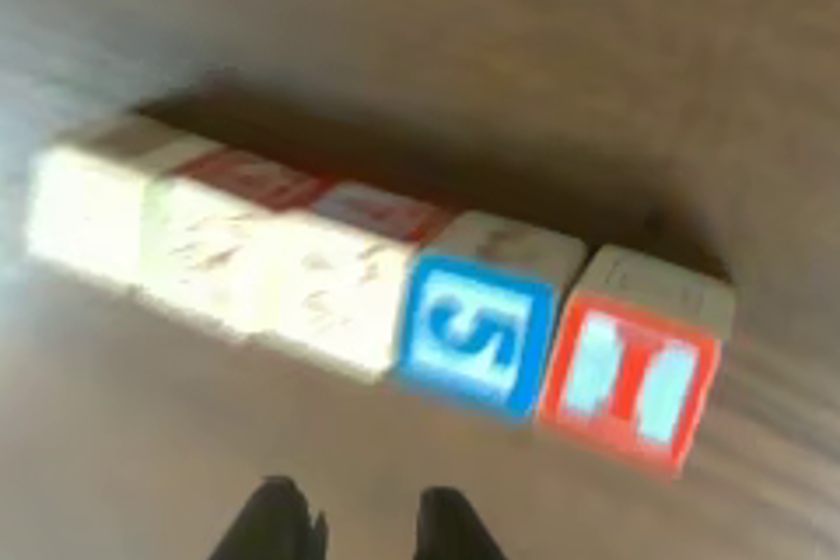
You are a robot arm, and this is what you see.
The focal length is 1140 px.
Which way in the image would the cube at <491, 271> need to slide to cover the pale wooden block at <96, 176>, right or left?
left
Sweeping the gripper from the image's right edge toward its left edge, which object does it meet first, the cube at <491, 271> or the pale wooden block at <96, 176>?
the cube
